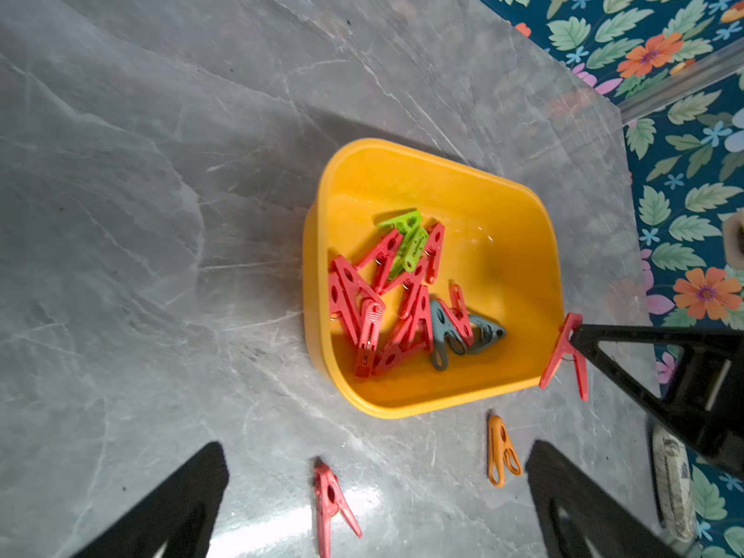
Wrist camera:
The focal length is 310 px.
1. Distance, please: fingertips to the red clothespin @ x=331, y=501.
About 15.2 centimetres from the red clothespin @ x=331, y=501.
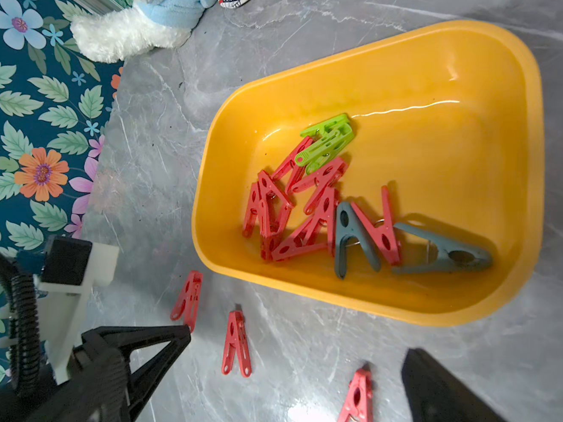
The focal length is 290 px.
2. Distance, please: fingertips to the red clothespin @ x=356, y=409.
About 15.6 centimetres from the red clothespin @ x=356, y=409.
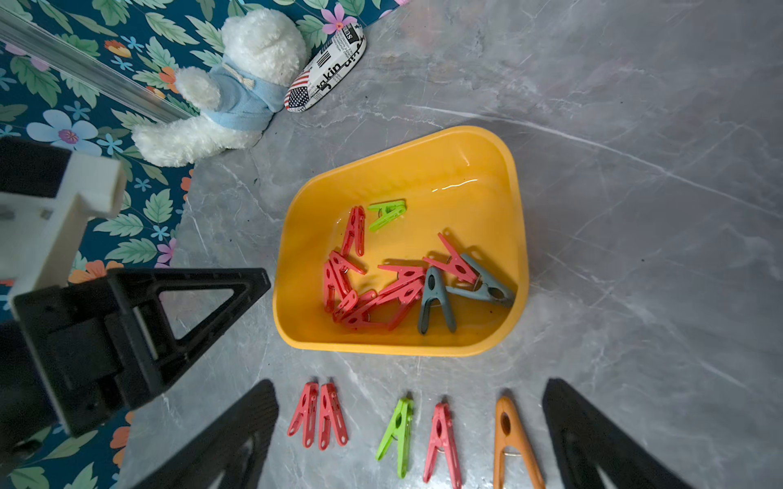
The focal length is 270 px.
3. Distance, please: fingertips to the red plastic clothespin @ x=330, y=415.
About 22.4 centimetres from the red plastic clothespin @ x=330, y=415.
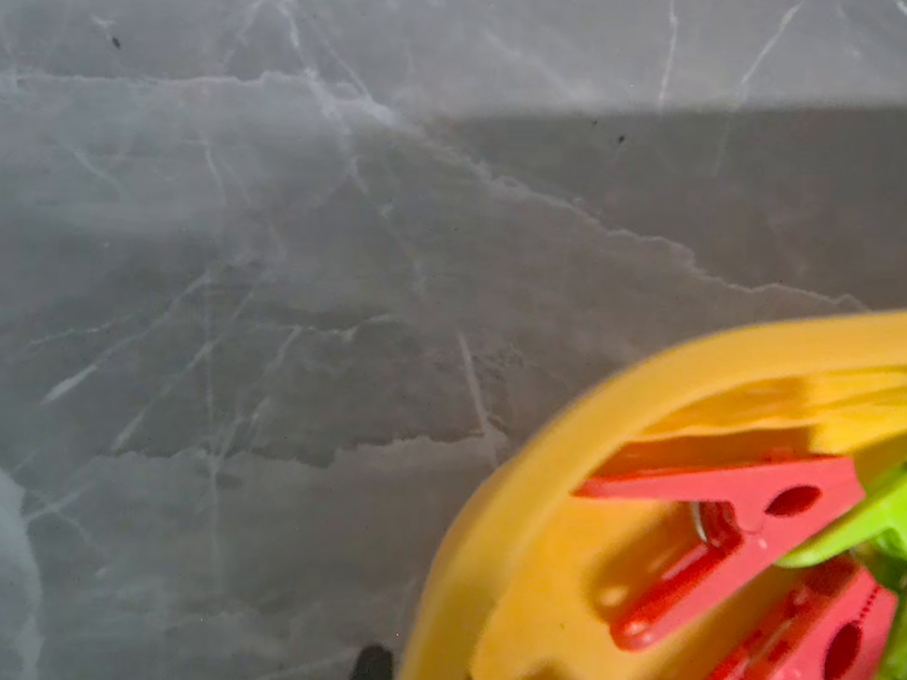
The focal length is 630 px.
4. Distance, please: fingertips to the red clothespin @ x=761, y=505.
About 6.4 centimetres from the red clothespin @ x=761, y=505.
